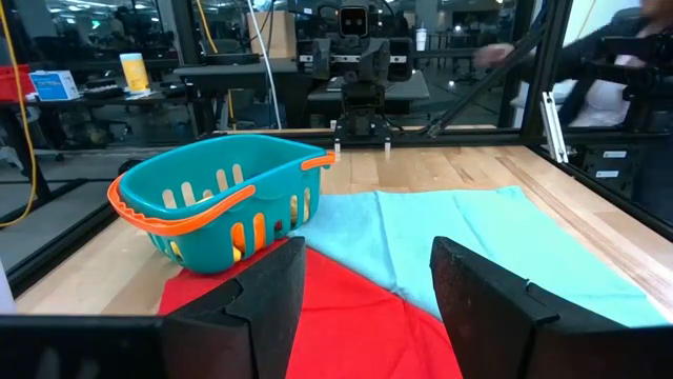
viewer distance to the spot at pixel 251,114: 2552 mm.
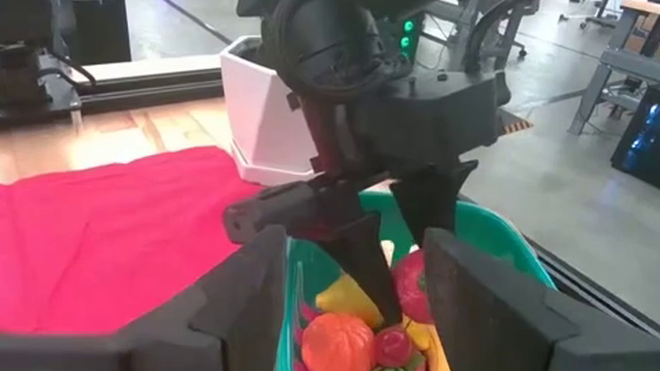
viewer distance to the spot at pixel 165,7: 4237 mm.
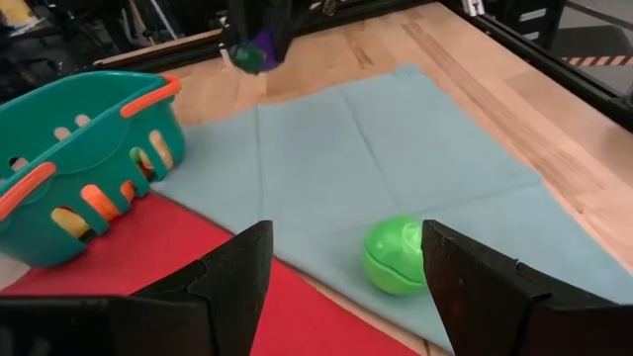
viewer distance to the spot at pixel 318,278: 225 mm.
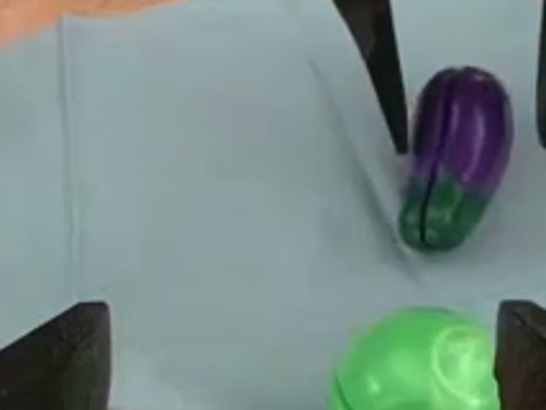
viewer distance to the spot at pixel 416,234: 269 mm.
